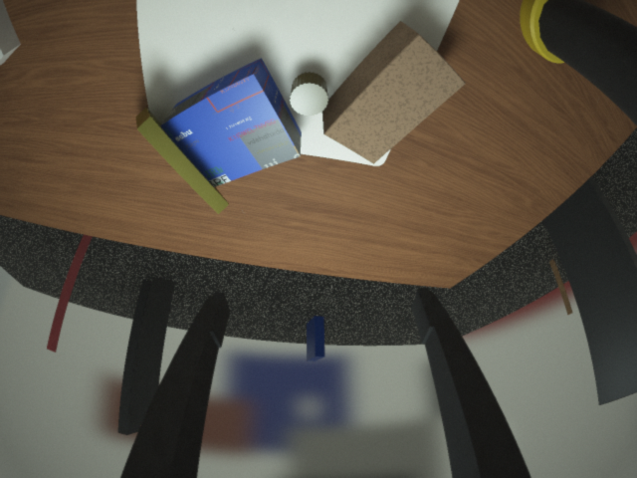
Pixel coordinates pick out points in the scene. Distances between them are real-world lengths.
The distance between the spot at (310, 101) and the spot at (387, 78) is 0.074 meters.
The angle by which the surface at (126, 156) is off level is 0 degrees.
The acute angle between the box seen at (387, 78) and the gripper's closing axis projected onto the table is 54 degrees.
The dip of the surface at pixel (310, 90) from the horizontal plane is 0 degrees.
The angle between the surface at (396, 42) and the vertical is 0 degrees.
